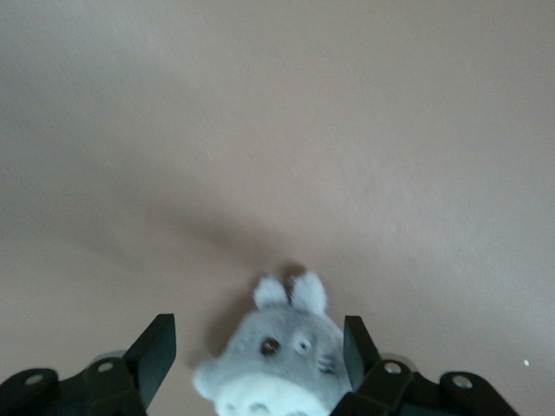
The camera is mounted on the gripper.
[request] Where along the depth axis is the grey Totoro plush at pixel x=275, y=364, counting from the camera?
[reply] 175 mm
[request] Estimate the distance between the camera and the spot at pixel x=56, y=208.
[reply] 206 mm
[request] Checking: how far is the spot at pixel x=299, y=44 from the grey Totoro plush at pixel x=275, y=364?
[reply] 183 mm
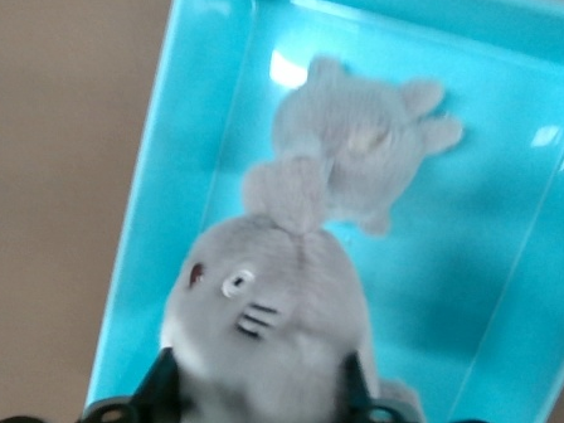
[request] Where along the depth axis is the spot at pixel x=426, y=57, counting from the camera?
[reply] 312 mm
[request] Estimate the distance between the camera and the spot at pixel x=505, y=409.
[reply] 284 mm
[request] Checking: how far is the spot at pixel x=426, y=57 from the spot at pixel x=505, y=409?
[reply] 221 mm
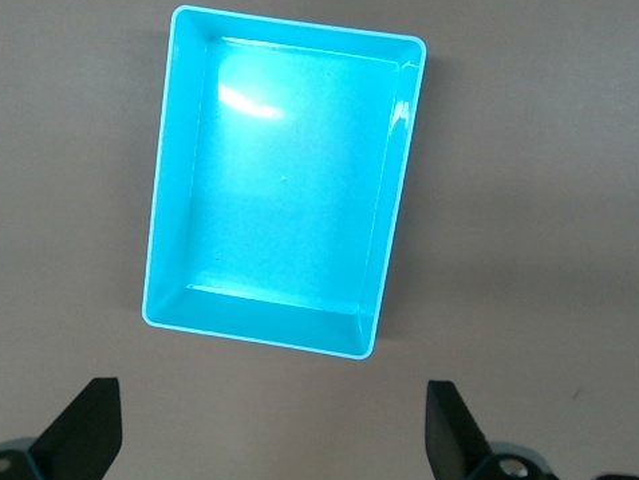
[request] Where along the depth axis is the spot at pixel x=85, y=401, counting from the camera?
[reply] 134 mm
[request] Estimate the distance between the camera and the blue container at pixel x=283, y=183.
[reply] 603 mm
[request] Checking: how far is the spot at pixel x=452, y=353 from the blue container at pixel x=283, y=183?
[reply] 291 mm
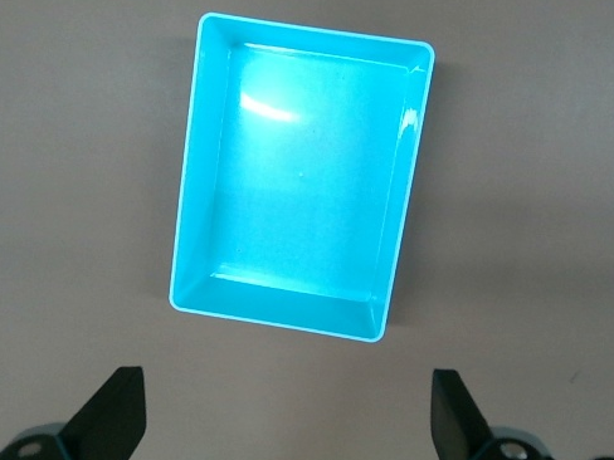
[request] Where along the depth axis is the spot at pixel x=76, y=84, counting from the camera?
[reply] 607 mm
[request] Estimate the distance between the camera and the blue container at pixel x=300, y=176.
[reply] 610 mm
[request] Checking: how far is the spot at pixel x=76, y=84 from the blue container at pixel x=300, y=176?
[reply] 303 mm
